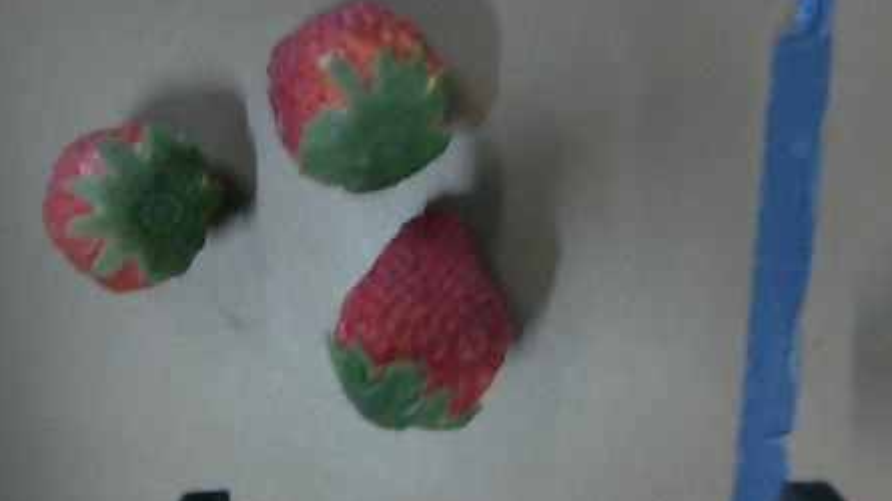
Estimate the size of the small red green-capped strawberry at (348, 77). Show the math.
Actual size ≈ 3.1 cm
Edges: (319, 17), (399, 178)
Size in pixels = √((399 − 319)² + (178 − 17)²) = 180 px
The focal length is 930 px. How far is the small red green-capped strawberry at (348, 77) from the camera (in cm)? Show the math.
Distance = focal length × actual size / size in pixels = 930 × 3.1 / 180 = 16.0 cm
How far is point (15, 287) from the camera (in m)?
0.215
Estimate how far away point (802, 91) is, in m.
0.161
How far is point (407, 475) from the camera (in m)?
0.201
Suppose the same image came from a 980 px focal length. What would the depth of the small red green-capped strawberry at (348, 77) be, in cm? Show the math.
Distance = focal length × actual size / size in pixels = 980 × 3.1 / 180 = 16.9 cm
